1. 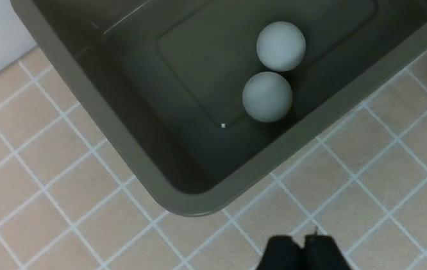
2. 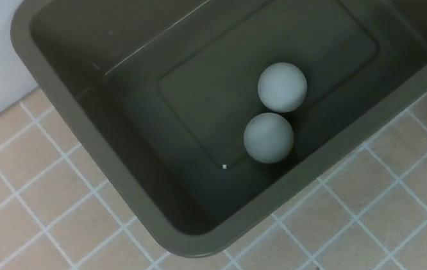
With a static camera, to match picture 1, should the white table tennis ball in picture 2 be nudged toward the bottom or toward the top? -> Toward the top
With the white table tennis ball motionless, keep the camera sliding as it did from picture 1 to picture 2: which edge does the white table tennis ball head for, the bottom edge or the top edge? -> The bottom edge
